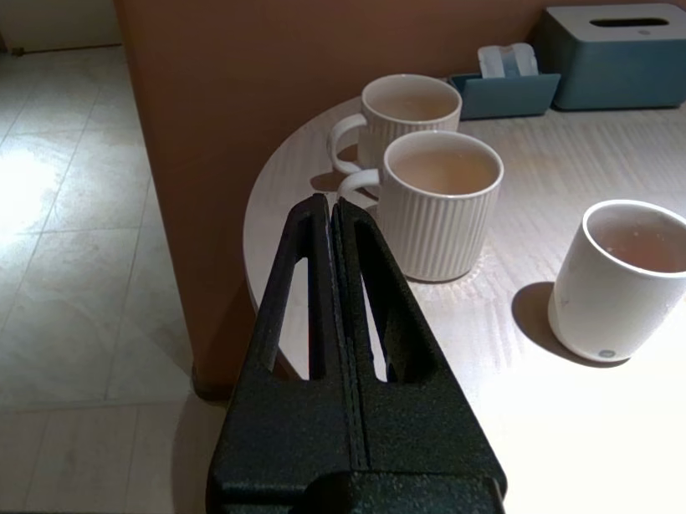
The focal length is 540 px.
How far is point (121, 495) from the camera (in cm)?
102.1
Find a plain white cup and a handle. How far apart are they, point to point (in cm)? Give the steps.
Plain white cup: at (412, 103), depth ≈ 54.4 cm
Handle: at (356, 119), depth ≈ 50.3 cm
Difference across the image ≈ 6.8 cm
Depth difference = 54.4 - 50.3 = 4.1 cm
Distance = √(difference across the image² + depth difference²) = √(6.8² + 4.1²) = 7.9 cm
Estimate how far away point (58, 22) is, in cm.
241.7
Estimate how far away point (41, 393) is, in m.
1.175
